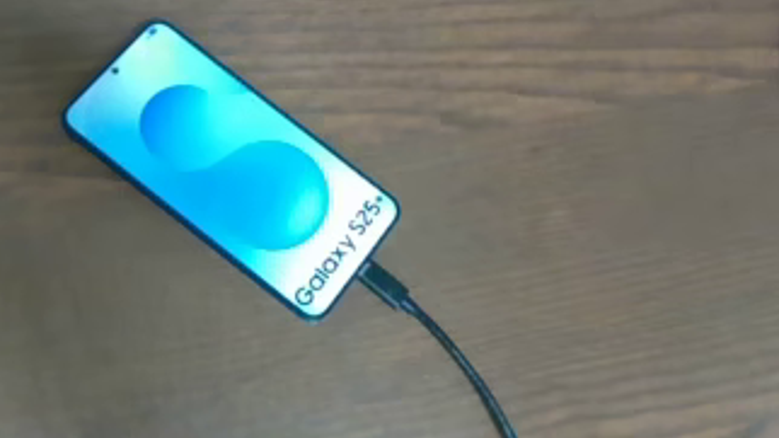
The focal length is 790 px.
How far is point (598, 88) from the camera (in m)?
0.437
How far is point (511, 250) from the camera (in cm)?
39.8
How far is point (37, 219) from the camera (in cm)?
36.2
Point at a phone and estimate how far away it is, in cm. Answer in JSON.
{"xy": [245, 175], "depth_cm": 37.6}
